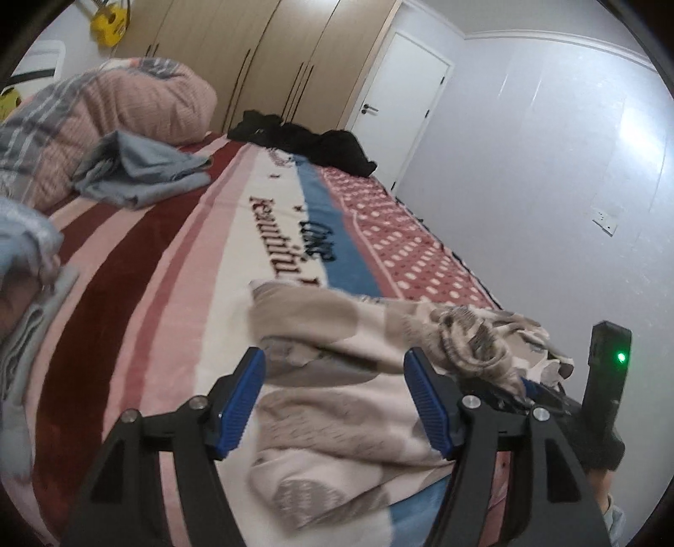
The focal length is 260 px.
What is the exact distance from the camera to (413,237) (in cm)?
61.2

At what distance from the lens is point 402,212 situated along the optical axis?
2.592 ft

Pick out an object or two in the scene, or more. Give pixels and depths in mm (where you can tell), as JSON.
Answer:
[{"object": "pink pillow", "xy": [139, 101]}, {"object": "wardrobe", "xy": [269, 54]}, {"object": "grey garment", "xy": [139, 172], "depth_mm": 363}, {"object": "bed", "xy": [139, 269], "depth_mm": 229}]

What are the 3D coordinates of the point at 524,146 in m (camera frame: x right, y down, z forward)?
(1.407, -1.025, 1.331)

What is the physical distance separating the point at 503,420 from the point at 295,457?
0.396 ft

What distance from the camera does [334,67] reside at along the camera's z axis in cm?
145.5

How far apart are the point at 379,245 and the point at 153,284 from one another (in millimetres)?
399

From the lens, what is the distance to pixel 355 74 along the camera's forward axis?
151.8cm

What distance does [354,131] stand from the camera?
2.34 m

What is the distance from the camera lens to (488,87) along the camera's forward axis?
5.086ft

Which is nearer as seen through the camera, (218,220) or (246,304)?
(246,304)

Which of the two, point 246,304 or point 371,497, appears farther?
point 246,304

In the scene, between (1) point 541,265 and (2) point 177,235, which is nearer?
(2) point 177,235

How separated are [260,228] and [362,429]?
1.109 ft

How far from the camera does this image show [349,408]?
0.546 ft

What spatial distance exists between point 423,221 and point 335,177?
180.7 cm

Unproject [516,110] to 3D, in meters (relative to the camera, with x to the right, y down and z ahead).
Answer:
(1.455, -1.398, 1.335)

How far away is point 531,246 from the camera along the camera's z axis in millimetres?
1346
